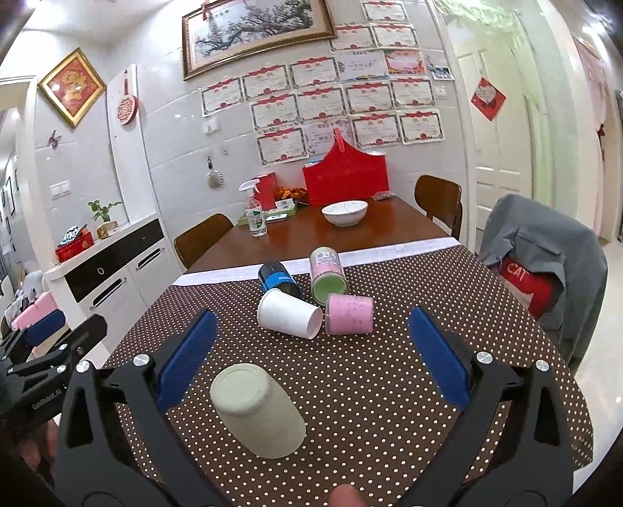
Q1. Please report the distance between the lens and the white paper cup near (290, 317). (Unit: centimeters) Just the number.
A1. 36.0

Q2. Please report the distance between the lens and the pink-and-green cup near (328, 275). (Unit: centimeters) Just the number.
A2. 42.8

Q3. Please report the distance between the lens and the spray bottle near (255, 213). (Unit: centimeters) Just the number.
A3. 92.1

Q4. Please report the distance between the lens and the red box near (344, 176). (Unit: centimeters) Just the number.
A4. 115.5

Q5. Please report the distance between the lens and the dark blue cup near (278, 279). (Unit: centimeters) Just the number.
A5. 44.6

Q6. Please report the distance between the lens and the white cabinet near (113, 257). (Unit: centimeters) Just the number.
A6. 101.7

